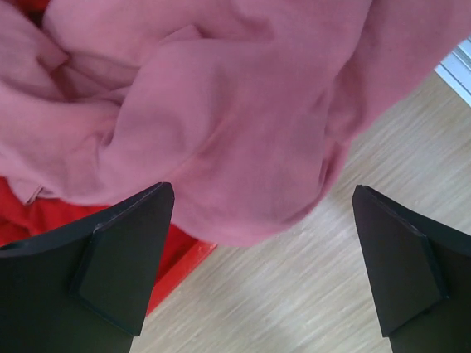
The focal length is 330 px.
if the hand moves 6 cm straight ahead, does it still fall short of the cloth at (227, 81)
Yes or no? yes
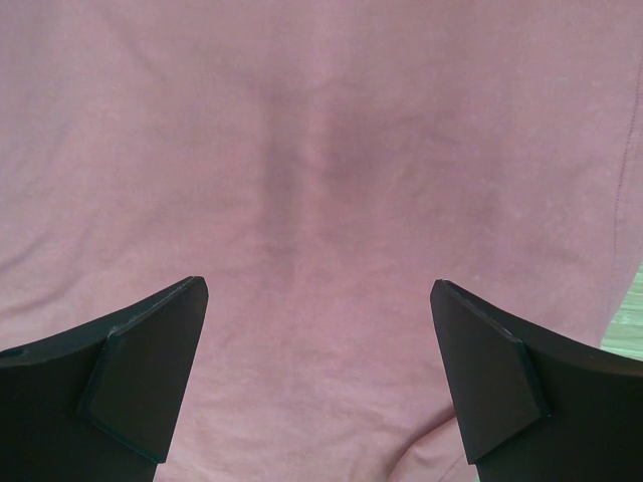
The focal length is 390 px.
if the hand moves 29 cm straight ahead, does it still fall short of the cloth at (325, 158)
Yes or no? no
